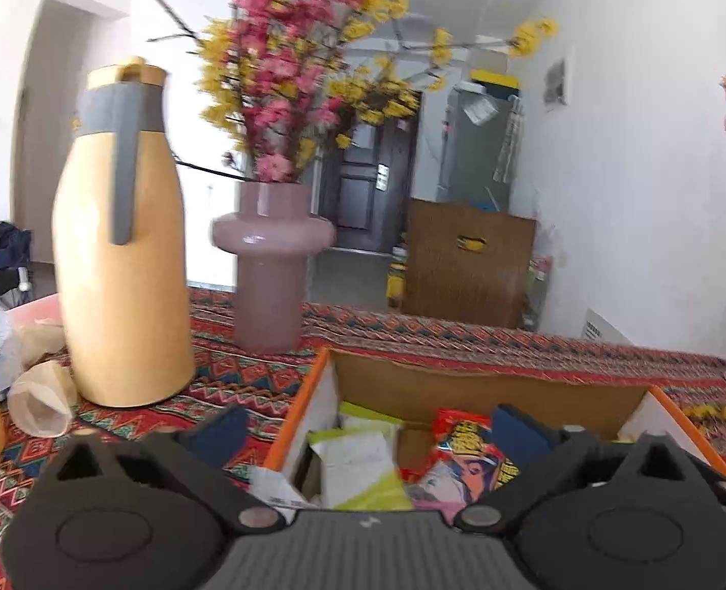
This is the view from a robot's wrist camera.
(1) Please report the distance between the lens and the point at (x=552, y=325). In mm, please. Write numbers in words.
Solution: one thousand seven hundred fifty-two millimetres
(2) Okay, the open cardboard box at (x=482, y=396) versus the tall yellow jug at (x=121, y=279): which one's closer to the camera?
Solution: the tall yellow jug
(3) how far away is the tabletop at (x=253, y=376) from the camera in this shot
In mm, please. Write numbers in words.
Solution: three hundred eighty-three millimetres
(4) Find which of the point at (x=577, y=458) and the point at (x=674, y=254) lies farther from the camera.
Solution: the point at (x=674, y=254)
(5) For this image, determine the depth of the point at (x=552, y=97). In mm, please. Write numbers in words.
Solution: one thousand eight hundred sixty-eight millimetres
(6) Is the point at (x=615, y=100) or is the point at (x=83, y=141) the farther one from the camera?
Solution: the point at (x=615, y=100)
